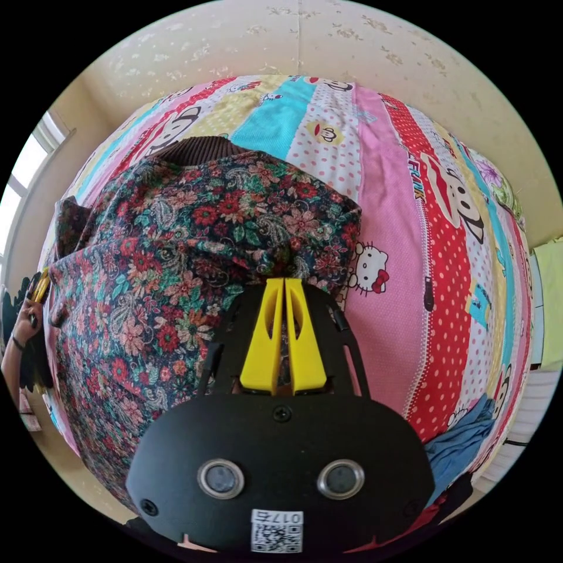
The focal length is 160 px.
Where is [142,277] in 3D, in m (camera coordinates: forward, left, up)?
(0.141, 0.151, 0.009)

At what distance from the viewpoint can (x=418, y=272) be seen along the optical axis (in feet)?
0.52

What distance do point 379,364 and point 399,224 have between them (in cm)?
17.6

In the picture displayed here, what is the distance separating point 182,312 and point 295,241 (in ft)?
0.42

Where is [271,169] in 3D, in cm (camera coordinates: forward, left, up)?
(17.1, 1.1, 14.3)

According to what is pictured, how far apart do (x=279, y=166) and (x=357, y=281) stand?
6.51 inches

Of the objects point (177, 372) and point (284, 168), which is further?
point (284, 168)

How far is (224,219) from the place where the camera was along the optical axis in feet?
0.53

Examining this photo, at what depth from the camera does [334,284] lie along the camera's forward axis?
150 mm

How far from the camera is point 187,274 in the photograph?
0.479 ft

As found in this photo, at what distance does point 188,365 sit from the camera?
12.7cm

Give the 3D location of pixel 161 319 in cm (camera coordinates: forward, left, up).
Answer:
(13.5, 11.8, -3.4)

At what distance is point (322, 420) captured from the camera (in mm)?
41

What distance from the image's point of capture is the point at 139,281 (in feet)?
0.46

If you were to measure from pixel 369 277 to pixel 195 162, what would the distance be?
273mm

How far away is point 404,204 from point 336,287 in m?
0.18

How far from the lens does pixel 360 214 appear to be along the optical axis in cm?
16.4

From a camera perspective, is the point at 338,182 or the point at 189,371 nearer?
the point at 189,371

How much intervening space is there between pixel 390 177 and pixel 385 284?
19.1cm

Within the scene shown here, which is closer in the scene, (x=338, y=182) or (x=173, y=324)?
(x=173, y=324)

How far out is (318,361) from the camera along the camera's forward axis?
0.215ft
